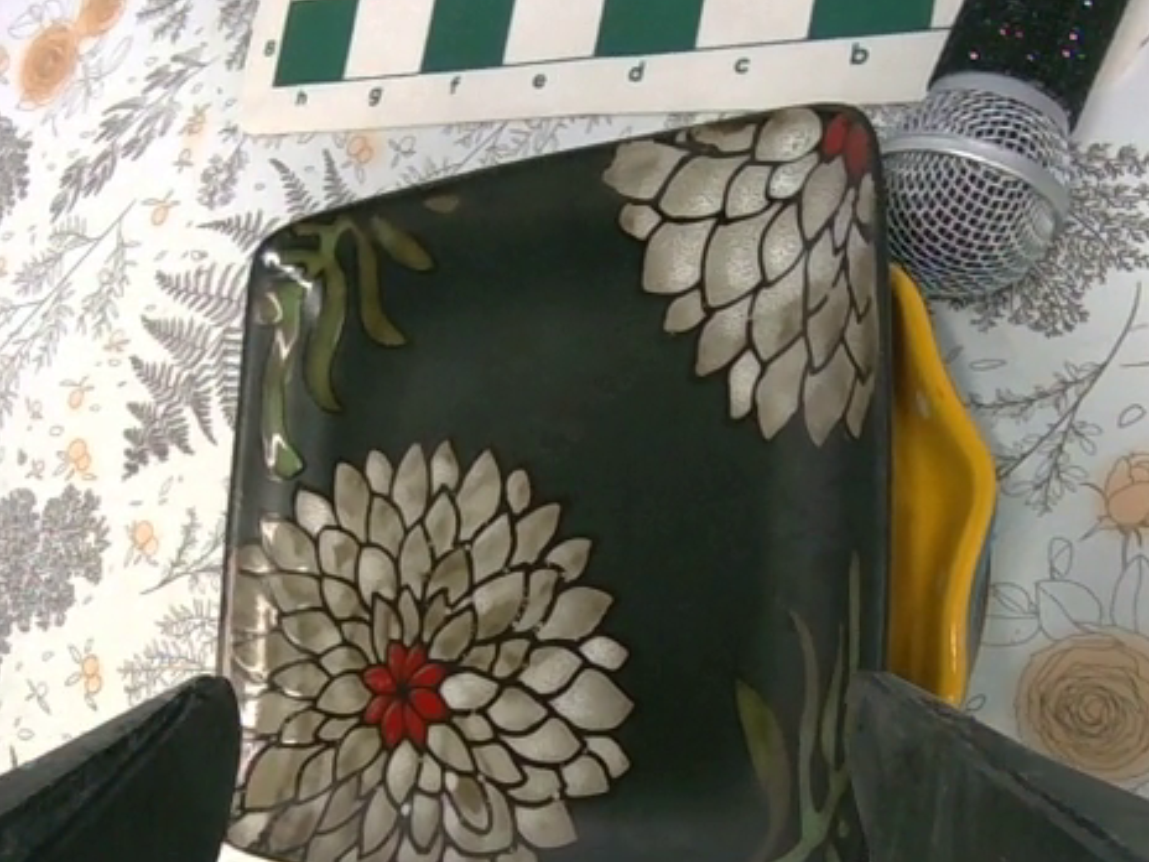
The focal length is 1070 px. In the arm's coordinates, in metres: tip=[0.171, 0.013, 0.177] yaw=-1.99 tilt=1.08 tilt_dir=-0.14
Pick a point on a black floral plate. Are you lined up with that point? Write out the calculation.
Black floral plate: pixel (550, 509)
Where the gripper would land if it went straight down: (767, 704)
Gap right in the image ~ -0.059 m
Gap up in the image ~ 0.052 m
Image right, in the arm's axes = (cos(yaw), sin(yaw)) = (cos(-1.99), sin(-1.99)) = (-0.407, -0.913)
Image up, in the arm's axes = (-sin(yaw), cos(yaw)) = (0.913, -0.407)
Move = gap right * image right + gap up * image up = -0.059 * (-0.407, -0.913) + 0.052 * (0.913, -0.407) = (0.071, 0.033) m
Goal = tip + move = (0.171, 0.013) + (0.071, 0.033) = (0.242, 0.046) m
Distance to move = sqrt(0.071**2 + 0.033**2) = 0.078 m
Lined up (within 0.02 m)? 0.078 >= 0.02, so no
